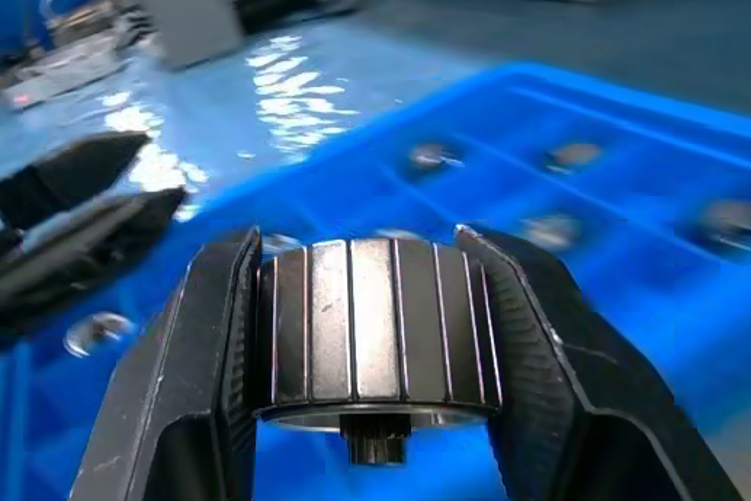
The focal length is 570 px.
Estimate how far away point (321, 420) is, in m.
0.08
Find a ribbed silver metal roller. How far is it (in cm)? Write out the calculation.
Pixel: (378, 344)
Endpoints: (259, 351), (494, 351)
Span in pixels = 494 − 259 = 235 px
Actual span ≈ 3.2 cm
Distance = focal length × actual span ÷ span in pixels = 570 × 3.2 ÷ 235 = 7.8 cm
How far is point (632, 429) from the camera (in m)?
0.06
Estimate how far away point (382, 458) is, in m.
0.08
